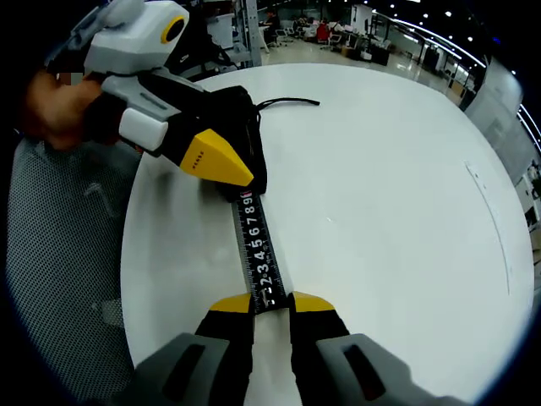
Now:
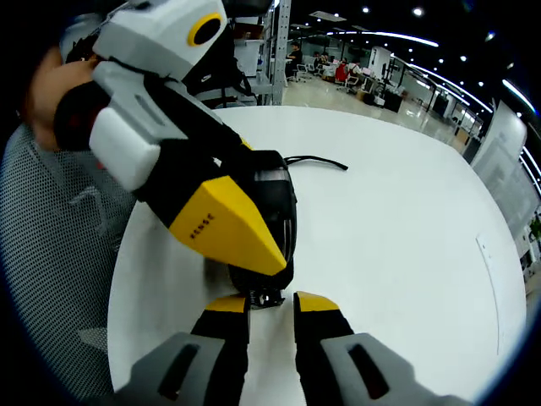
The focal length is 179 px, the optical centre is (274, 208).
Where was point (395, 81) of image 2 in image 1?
[380, 36]
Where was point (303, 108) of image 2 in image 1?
[278, 65]
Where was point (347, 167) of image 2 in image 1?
[319, 103]
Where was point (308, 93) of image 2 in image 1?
[291, 55]
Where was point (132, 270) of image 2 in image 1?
[140, 214]
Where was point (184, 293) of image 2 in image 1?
[184, 216]
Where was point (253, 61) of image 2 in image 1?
[227, 33]
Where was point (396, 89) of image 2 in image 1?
[382, 43]
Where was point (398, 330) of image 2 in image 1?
[387, 234]
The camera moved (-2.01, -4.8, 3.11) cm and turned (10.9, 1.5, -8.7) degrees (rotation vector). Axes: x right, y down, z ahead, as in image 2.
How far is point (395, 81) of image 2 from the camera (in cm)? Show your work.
Match in image 1: (380, 36)
Lens distortion: too large to triangulate
Depth ≈ 341.0 cm
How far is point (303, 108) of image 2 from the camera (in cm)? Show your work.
Match in image 1: (278, 65)
Lens distortion: too large to triangulate
Depth ≈ 41.4 cm
